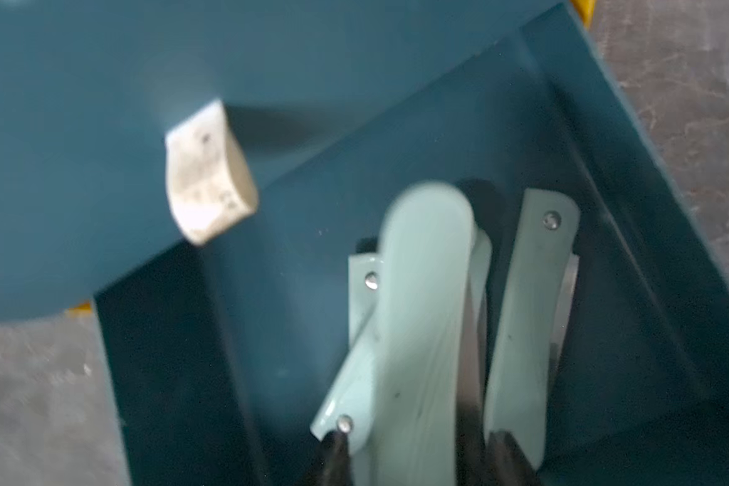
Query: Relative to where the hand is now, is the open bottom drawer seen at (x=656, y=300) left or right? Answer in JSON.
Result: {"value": "right"}
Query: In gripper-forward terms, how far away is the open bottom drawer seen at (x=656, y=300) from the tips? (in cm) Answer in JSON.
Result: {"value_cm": 6}
